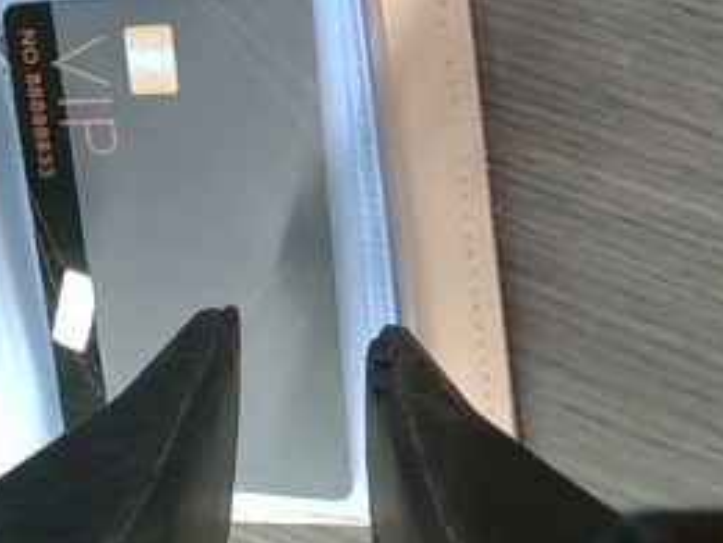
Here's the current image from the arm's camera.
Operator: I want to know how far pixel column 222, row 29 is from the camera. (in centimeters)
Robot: It's 16.8 centimeters away.
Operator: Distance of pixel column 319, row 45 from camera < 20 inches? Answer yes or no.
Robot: yes
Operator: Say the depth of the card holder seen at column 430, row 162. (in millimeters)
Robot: Looks like 168 millimeters.
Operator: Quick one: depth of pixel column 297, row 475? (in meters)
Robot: That's 0.192 meters.
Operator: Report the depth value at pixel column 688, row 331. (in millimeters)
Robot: The camera is 166 millimeters from pixel column 688, row 331.
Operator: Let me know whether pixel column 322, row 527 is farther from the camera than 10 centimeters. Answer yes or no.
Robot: yes
